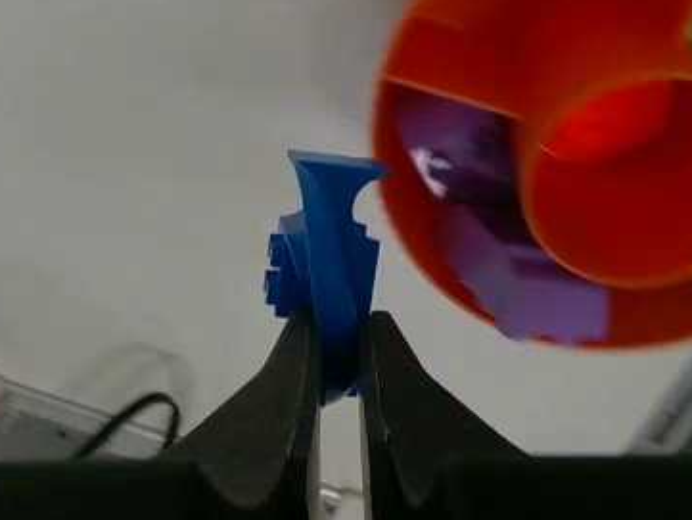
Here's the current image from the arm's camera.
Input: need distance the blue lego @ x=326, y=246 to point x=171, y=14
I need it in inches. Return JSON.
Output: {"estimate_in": 8.1}
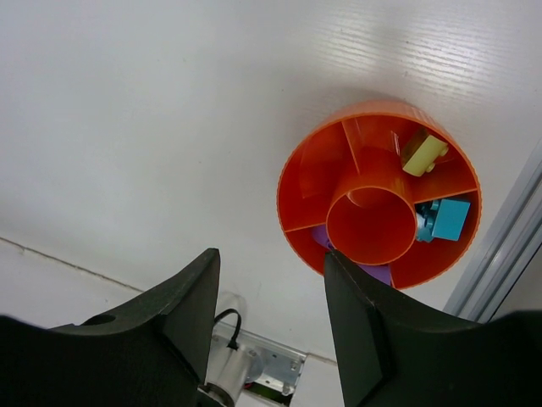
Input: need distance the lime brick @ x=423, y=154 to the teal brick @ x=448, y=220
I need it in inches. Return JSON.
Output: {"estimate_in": 2.0}
